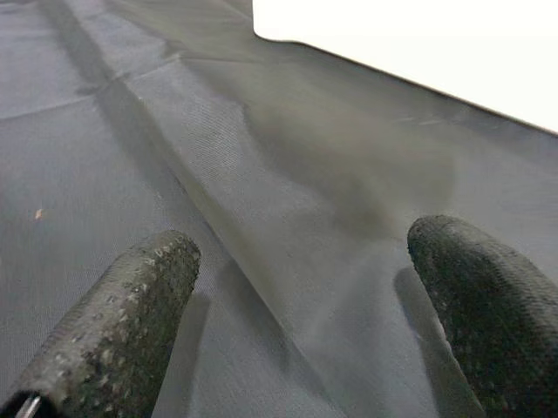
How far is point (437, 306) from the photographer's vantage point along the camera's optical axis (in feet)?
0.29

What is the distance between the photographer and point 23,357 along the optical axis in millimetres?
107

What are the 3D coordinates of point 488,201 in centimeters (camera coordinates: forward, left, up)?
(15.6, -9.2, 0.4)

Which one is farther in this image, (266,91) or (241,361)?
(266,91)

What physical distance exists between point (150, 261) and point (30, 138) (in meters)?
0.16

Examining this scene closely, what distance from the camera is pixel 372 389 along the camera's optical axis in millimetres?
102

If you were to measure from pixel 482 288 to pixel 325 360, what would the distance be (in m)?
0.06

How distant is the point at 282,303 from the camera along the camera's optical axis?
121mm

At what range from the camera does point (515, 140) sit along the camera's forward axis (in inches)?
7.60

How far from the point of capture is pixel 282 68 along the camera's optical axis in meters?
0.24

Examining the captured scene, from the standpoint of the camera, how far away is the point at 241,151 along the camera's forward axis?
0.17 meters

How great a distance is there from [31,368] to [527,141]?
23.1 cm

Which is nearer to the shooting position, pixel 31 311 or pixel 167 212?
pixel 31 311

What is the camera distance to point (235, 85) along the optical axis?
0.21m

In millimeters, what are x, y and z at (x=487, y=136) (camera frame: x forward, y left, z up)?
(194, -115, 41)

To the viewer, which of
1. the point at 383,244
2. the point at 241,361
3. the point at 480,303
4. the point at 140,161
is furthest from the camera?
the point at 140,161

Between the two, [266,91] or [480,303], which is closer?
[480,303]

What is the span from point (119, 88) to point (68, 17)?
13.7 cm

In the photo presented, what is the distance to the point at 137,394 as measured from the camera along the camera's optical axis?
6.5 centimetres

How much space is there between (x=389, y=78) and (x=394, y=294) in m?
0.17

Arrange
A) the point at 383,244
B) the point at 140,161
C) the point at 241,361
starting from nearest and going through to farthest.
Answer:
the point at 241,361 → the point at 383,244 → the point at 140,161

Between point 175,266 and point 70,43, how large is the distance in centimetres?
26.1

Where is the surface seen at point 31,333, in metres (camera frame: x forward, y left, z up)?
(0.112, 0.079, -0.040)
